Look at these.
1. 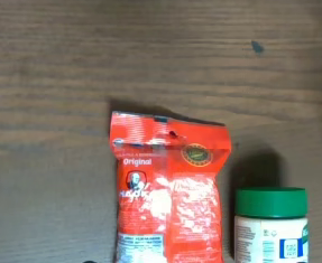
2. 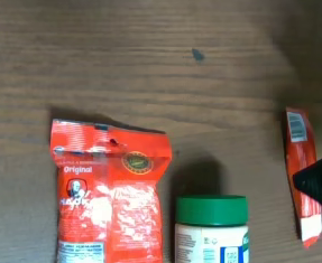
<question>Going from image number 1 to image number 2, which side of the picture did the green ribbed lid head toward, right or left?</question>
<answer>left</answer>
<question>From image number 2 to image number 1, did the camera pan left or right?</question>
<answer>left</answer>
